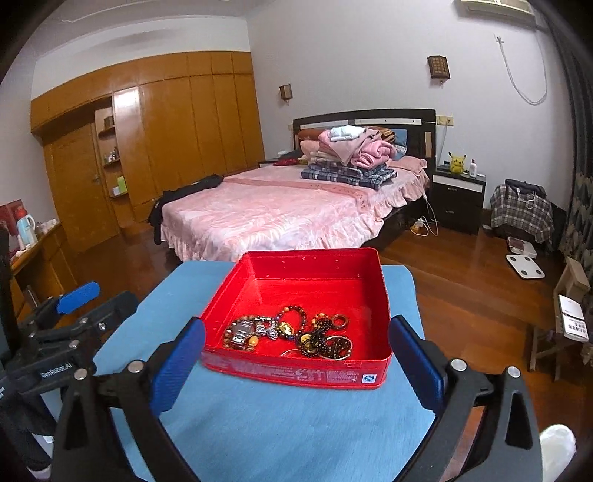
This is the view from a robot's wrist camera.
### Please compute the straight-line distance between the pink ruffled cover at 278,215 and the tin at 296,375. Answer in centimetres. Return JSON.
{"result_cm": 77}

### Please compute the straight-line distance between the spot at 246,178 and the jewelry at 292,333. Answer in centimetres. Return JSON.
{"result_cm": 180}

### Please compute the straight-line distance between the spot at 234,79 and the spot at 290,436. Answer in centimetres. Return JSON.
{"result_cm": 399}

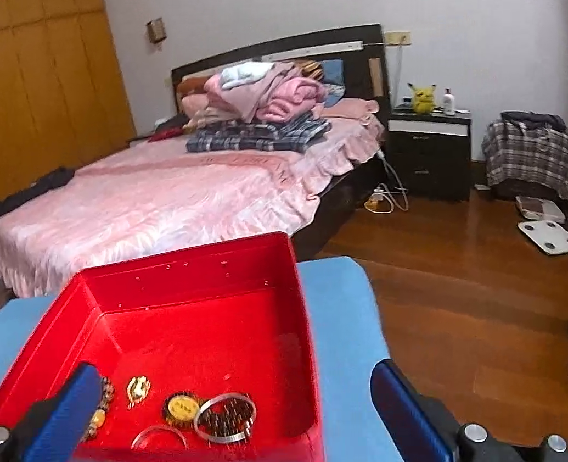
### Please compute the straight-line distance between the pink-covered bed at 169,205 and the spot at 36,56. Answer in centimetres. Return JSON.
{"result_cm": 294}

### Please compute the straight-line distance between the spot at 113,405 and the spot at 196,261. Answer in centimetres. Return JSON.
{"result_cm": 17}

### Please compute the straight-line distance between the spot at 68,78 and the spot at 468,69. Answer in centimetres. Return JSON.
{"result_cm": 340}

